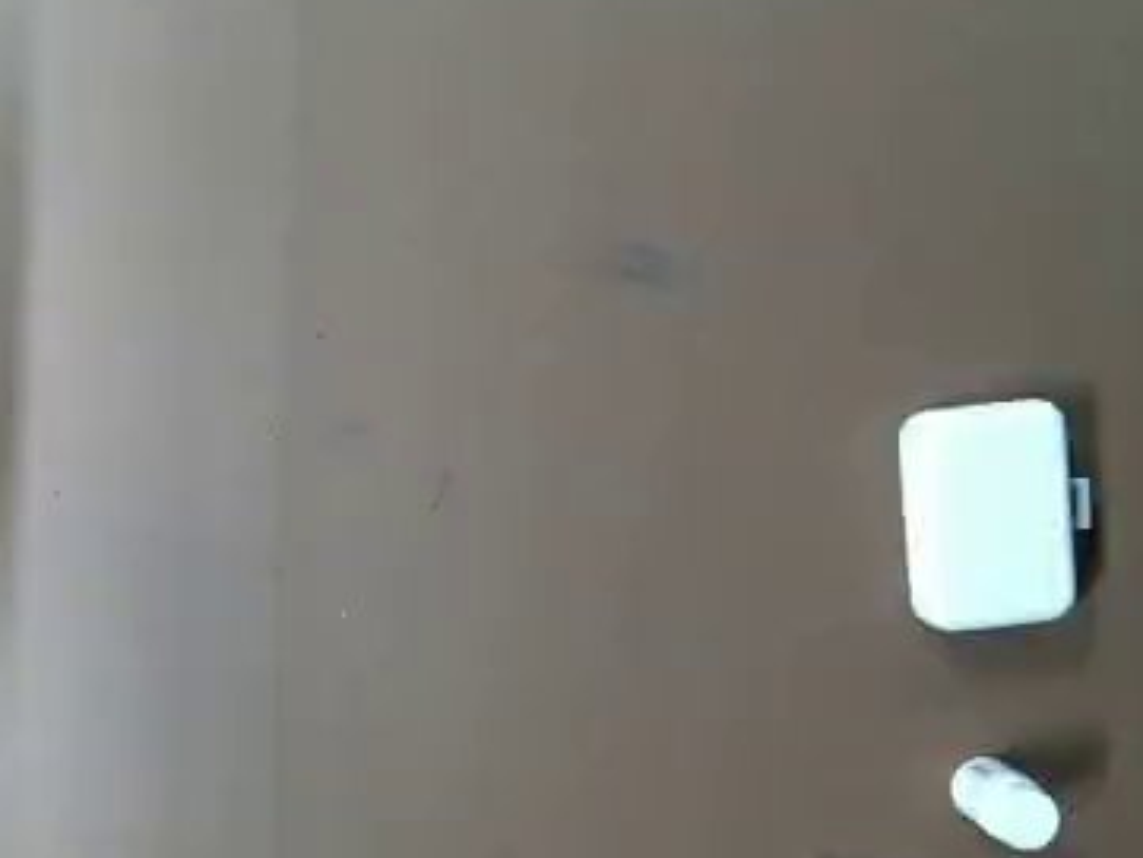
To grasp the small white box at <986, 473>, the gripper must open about 8 cm.
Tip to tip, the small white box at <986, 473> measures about 11 cm.
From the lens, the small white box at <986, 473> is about 58 cm away.
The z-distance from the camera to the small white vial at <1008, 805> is 59 cm.
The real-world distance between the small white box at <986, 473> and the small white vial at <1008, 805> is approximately 16 cm.
